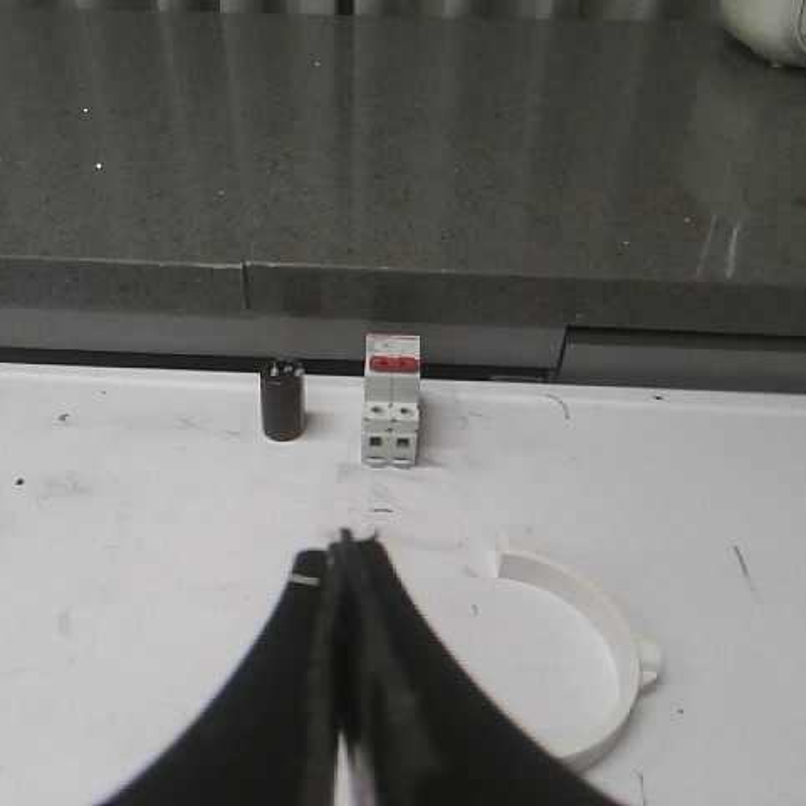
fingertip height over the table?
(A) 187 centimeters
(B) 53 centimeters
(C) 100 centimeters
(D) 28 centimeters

(D)

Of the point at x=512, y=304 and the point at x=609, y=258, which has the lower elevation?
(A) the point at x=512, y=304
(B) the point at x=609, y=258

(A)

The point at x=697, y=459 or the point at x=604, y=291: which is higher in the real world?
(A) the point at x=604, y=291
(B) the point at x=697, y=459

(A)

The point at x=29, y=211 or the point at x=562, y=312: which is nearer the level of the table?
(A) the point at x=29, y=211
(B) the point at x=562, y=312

(B)

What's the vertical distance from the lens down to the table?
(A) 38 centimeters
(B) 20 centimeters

(A)

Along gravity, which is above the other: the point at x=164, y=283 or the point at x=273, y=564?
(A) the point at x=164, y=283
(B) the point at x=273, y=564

(A)

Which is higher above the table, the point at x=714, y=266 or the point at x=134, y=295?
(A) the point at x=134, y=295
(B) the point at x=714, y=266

(B)

